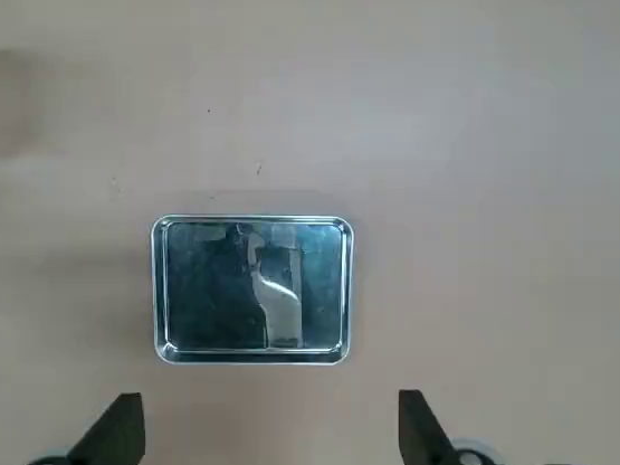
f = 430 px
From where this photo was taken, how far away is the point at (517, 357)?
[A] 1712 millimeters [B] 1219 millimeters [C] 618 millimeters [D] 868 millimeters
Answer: C
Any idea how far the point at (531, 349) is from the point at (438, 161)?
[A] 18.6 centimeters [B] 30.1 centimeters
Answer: B
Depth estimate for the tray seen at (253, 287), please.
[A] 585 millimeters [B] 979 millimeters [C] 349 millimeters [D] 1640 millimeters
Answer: A
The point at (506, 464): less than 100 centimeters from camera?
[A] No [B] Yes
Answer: B
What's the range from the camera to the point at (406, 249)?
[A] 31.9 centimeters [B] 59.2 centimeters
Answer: B
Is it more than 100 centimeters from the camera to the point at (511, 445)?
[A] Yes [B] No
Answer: B
